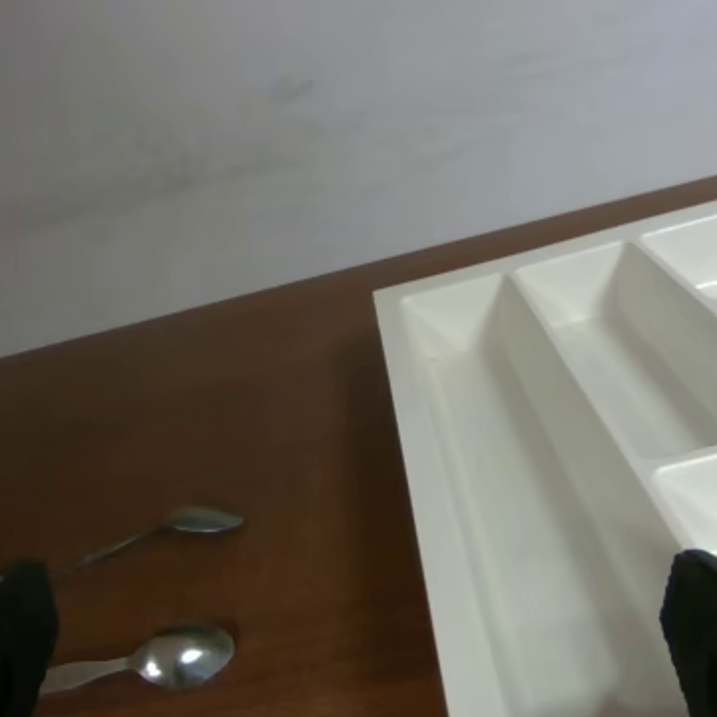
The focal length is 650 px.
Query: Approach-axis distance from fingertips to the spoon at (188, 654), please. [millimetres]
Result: 125 millimetres
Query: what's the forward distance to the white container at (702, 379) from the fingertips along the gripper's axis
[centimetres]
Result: 23.9 centimetres
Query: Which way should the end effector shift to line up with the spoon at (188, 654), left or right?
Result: left
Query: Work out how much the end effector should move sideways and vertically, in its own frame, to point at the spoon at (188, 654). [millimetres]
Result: 77 millimetres to the left, 167 millimetres down
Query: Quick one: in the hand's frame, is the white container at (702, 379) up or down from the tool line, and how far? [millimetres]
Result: 91 millimetres down
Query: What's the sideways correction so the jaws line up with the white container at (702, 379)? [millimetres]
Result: 183 millimetres to the right
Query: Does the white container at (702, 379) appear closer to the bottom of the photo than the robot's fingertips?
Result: no
